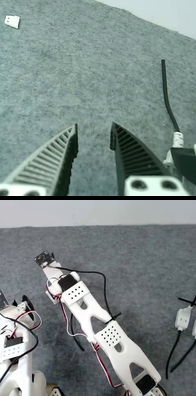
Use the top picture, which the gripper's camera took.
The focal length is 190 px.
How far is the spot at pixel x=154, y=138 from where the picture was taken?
approximately 21.5 cm

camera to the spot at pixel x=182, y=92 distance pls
approximately 24.8 cm

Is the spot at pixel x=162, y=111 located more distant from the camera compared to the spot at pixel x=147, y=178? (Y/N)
Y

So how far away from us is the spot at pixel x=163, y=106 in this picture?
approximately 23.4 cm

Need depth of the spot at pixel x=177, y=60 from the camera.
approximately 26.5 cm

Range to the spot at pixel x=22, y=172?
approximately 8.4 cm

